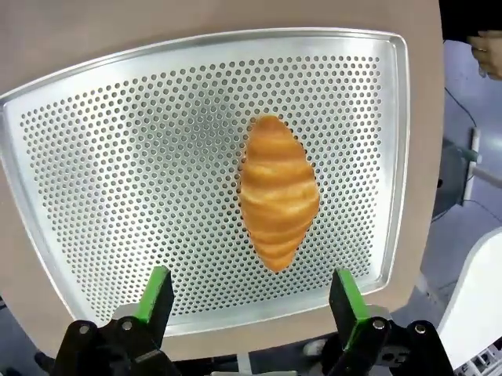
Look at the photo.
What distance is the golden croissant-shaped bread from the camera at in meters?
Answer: 0.220 m
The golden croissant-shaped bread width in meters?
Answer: 0.066 m
